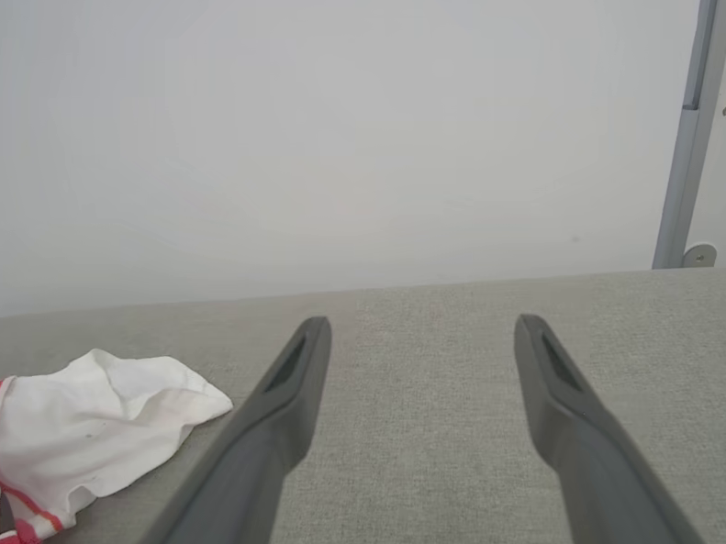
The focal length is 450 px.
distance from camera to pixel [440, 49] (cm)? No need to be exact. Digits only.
47
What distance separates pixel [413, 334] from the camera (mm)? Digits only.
359
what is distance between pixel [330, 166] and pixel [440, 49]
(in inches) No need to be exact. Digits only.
7
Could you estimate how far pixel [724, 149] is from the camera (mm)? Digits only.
535
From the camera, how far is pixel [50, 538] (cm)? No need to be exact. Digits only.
26
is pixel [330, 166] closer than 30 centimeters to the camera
Nope
